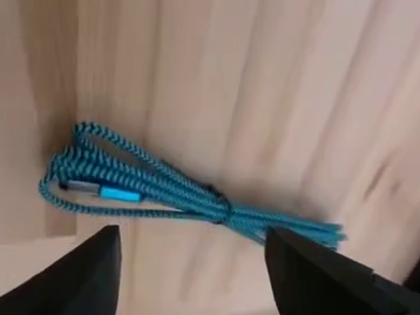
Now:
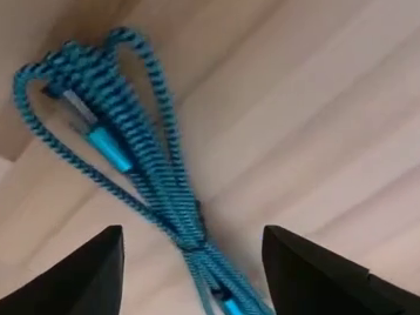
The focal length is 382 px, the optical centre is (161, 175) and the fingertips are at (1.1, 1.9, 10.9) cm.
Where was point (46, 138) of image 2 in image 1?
[81, 209]
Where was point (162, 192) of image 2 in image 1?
[170, 197]
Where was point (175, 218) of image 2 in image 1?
[194, 207]
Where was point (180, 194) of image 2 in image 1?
[184, 191]
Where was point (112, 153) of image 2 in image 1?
[122, 195]
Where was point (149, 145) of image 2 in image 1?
[138, 178]
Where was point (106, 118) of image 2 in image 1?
[102, 181]
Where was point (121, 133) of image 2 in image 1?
[116, 183]
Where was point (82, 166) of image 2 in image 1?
[114, 211]
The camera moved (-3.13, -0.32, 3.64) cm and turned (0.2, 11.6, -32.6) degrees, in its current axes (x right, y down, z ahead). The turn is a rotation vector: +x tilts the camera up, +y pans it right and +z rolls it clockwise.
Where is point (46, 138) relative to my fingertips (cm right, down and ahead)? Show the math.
In image 1: (81, 209)
Lens distortion: small
With the camera's turn undone = (81, 209) rotated by (-0.2, -11.6, 32.6) degrees = (-7, 138)
Shift in x = -7 − 46 = -53 px
Pixels from centre = -7 − 161 = -168 px
Depth = (focal length × move right − pixels from centre × move ahead) ÷ shift = (382 × (-3.13) − (-168) × 3.64) ÷ (-53) = (-1195.66 − (-611.52)) ÷ (-53) = -584.14 ÷ (-53) = 11.0 cm
Right of the camera = (x − centre x) × depth ÷ focal length = (46 − 161) × 11.0 ÷ 382 = -3.3 cm
Down from the camera = (y − centre y) × depth ÷ focal length = (138 − 175) × 11.0 ÷ 382 = -1.1 cm
Offset = (right, down, depth) − fingertips = (-3.3, -1.1, 11.0) − (1.1, 1.9, 10.9) = (-4.4, -3.0, 0.1) cm
If I closed now, would that point be between the fingertips? no
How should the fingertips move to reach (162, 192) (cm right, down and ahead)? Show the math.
In image 1: (170, 197)
Lens distortion: small
With the camera's turn undone = (170, 197) rotated by (-0.2, -11.6, 32.6) degrees = (82, 178)
Shift in x = 82 − 162 = -80 px
Pixels from centre = 82 − 161 = -79 px
Depth = (focal length × move right − pixels from centre × move ahead) ÷ shift = (382 × (-3.13) − (-79) × 3.64) ÷ (-80) = (-1195.66 − (-287.56)) ÷ (-80) = -908.1 ÷ (-80) = 11.4 cm
Right of the camera = (x − centre x) × depth ÷ focal length = (162 − 161) × 11.4 ÷ 382 = 0.0 cm
Down from the camera = (y − centre y) × depth ÷ focal length = (192 − 175) × 11.4 ÷ 382 = 0.5 cm
Offset = (right, down, depth) − fingertips = (0.0, 0.5, 11.4) − (1.1, 1.9, 10.9) = (-1.1, -1.4, 0.5) cm
If I closed now, would that point be between the fingertips? maybe
